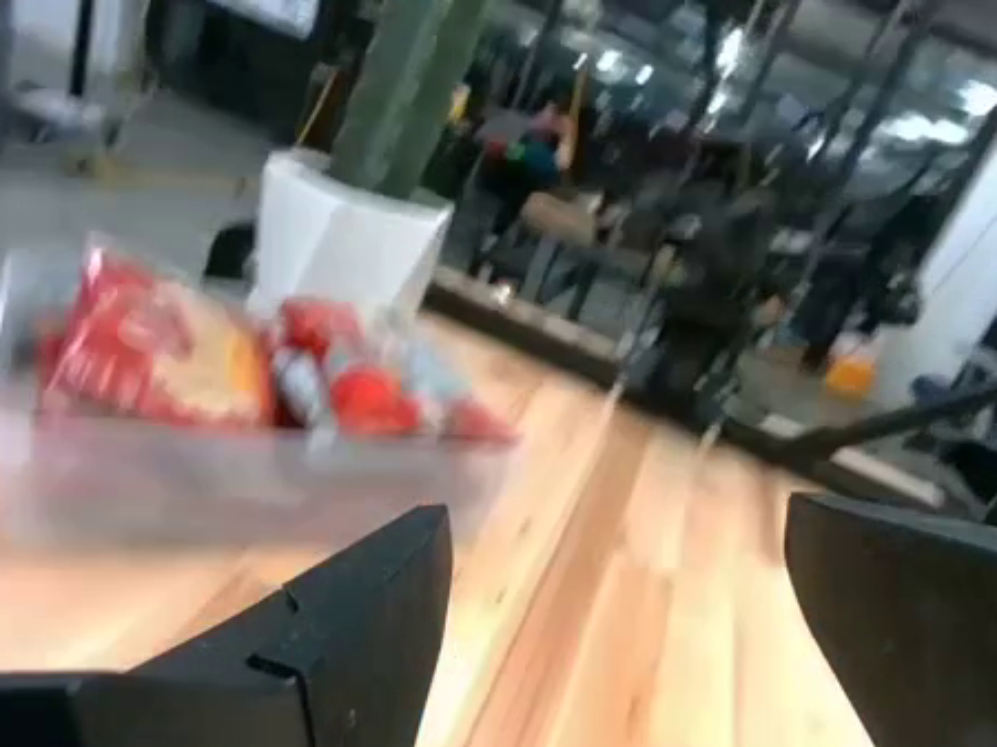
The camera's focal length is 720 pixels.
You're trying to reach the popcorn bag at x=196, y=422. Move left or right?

left

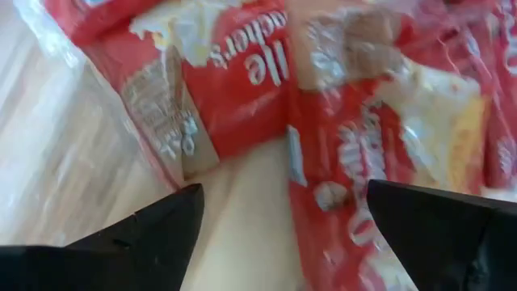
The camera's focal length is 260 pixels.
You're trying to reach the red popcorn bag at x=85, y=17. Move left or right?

left

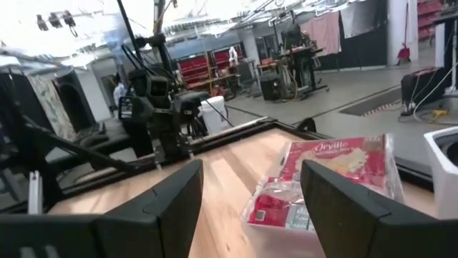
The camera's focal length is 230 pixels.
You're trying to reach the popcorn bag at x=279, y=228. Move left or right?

right

